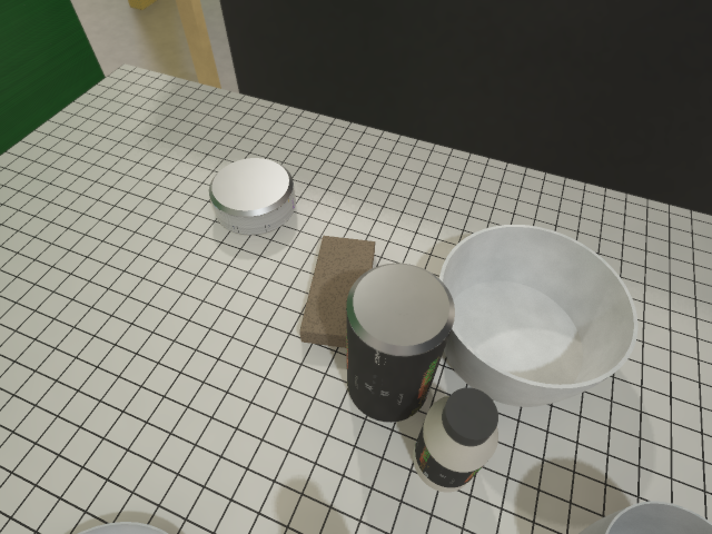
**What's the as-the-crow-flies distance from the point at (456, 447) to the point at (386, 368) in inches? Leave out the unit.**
2.4

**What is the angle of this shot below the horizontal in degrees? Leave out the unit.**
53

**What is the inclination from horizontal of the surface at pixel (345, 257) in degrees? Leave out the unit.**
0

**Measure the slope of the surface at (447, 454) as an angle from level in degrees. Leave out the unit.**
65

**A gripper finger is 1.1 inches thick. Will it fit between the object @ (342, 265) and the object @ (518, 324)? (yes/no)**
yes

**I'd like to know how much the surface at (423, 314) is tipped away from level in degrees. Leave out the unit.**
0

